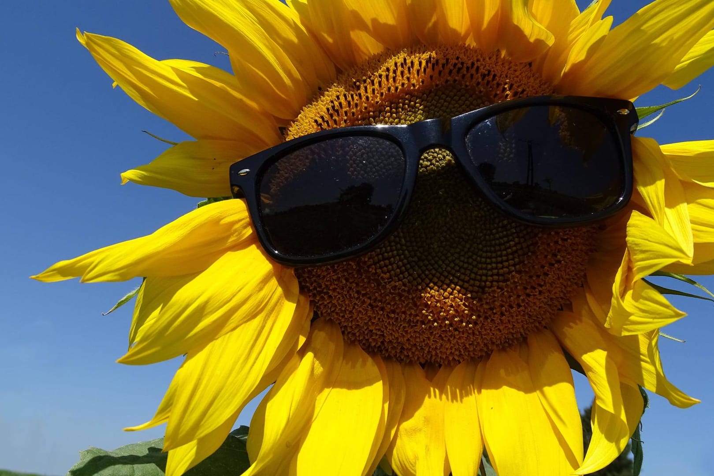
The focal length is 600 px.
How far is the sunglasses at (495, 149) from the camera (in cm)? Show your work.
Edge pixels: (232, 190), (637, 126)
Physical size ≈ 14.5 cm
Size in pixels = √((637 − 232)² + (190 − 126)²) = 410 px
Distance from the camera = focal length × physical size / size in pixels = 600 × 14.5 / 410 = 21.2 cm
